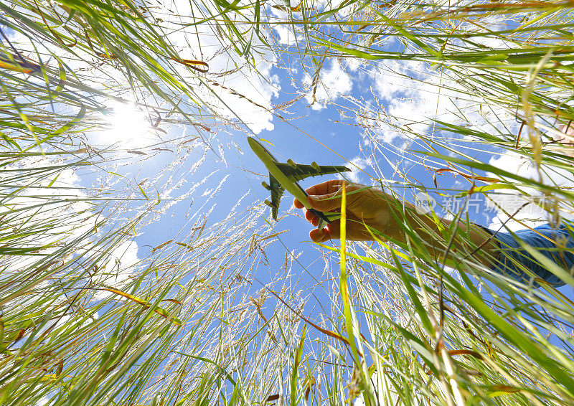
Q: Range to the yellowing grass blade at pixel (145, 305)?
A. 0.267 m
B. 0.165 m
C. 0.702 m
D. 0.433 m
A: D.
